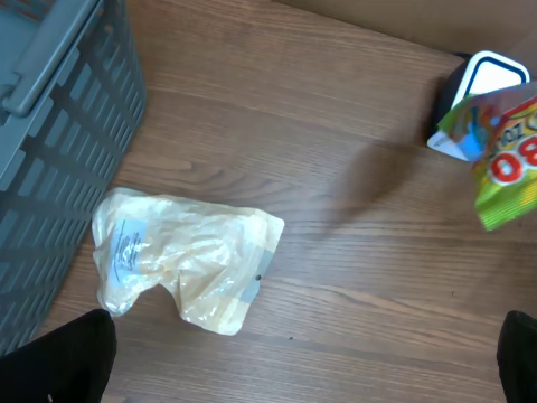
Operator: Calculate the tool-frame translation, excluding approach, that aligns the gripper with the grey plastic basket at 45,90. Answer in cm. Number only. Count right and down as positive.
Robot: [-13.6, -4.2]
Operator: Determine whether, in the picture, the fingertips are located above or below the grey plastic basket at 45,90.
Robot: below
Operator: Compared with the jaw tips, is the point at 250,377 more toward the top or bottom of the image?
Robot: bottom
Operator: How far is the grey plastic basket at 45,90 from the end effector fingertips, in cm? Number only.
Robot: 19.1
